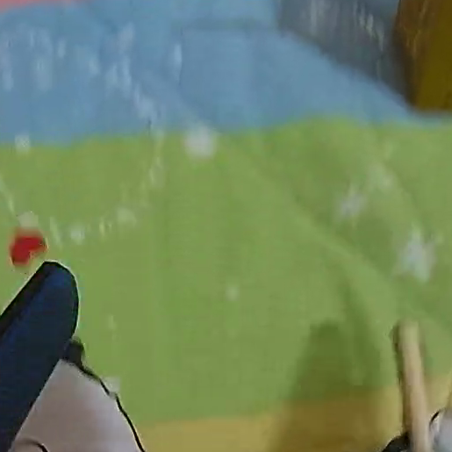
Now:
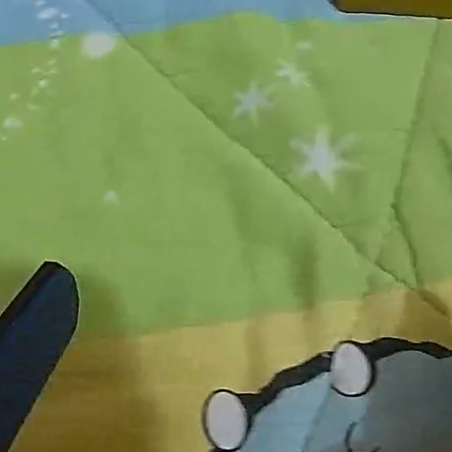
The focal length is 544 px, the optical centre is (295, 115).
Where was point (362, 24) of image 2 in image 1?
[436, 125]
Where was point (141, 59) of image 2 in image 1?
[243, 158]
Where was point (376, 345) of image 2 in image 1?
out of view
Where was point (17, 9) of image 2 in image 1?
[112, 98]
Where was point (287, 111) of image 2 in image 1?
[382, 211]
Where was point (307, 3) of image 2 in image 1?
[385, 104]
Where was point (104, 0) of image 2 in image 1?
[198, 96]
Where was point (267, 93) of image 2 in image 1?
[364, 196]
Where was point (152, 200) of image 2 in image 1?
[270, 293]
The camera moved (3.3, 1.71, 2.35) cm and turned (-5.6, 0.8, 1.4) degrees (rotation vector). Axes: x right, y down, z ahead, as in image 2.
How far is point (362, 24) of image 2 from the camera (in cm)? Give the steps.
Match in image 1: (436, 125)
Lens distortion: small
With the camera's turn undone = (436, 125) rotated by (5.6, -0.8, -1.4) degrees = (428, 68)
Parallax in x = 428 − 362 = 66 px
Pixels from centre = 428 − 295 = 133 px
Depth = (focal length × move right − pixels from centre × move ahead) / parallax = (544 × 3.3 − 133 × 2.35) / 66 = (1795.2 − 312.55) / 66 = 1482.65 / 66 = 22.5 cm
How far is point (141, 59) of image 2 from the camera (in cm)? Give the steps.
Match in image 1: (243, 158)
Lens distortion: too large to triangulate
Depth by eye ≈ 19.3 cm
